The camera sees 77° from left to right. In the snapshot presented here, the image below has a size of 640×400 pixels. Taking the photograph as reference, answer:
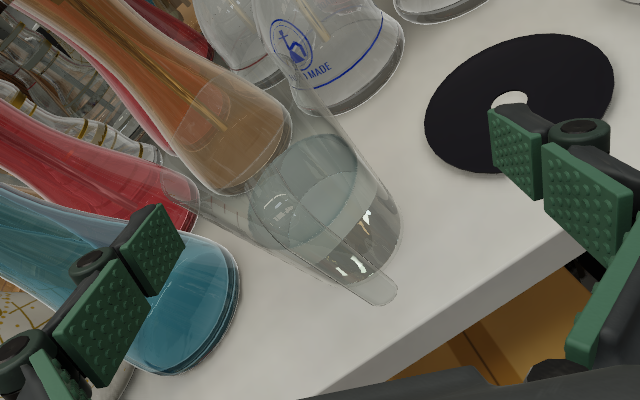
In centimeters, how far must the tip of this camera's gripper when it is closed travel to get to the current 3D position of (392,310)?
18.2

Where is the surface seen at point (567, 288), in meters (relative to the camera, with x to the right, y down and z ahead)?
(0.289, 0.103, 0.470)

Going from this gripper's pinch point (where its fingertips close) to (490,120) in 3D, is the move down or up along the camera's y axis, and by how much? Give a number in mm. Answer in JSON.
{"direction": "up", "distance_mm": 24}

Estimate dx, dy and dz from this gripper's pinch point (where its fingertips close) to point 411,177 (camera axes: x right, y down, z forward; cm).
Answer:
(8.3, -1.4, 20.2)

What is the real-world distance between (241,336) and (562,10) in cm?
43.1

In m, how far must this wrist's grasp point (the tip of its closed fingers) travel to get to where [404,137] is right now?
0.254

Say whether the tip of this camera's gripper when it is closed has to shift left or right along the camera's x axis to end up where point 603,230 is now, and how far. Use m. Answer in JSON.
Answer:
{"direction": "right", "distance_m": 0.068}

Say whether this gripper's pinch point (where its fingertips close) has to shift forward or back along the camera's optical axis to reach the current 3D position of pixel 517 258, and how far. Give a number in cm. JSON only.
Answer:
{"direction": "forward", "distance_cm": 11.3}

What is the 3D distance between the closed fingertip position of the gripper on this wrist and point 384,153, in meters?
0.249

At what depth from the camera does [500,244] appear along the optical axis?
0.294 m

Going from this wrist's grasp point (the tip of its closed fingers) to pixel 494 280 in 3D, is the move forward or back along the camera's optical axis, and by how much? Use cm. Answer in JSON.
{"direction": "forward", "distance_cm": 12.0}

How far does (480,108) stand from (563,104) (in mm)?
66

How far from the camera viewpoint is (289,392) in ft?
1.086

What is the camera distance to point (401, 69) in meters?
0.460

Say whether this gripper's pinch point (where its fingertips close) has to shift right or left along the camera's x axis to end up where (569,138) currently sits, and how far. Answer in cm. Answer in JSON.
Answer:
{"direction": "right", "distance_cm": 7.1}

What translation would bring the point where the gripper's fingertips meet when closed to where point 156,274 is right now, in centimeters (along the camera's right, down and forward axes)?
(-6.5, 3.6, -1.3)

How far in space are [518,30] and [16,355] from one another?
0.443 m

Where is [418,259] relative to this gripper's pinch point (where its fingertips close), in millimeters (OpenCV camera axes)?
(78, 55, 155)

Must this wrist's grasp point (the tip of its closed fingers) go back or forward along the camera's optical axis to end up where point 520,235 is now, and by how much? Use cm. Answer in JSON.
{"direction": "forward", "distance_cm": 11.9}

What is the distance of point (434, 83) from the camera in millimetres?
418
